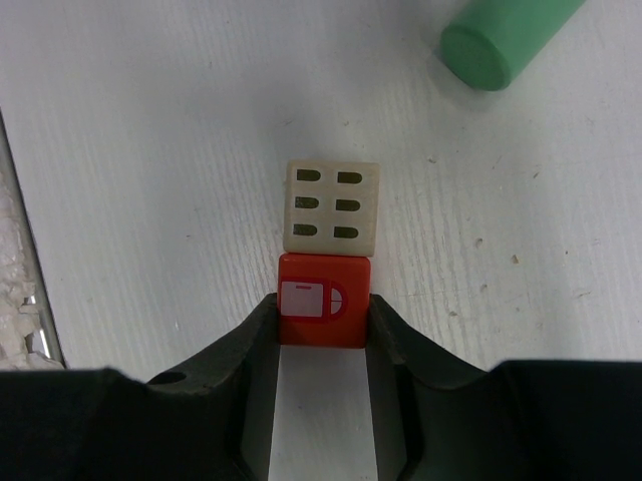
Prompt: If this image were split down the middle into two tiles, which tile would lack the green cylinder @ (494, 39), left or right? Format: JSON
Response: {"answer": "left"}

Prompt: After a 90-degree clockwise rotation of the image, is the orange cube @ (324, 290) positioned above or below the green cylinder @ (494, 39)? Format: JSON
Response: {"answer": "above"}

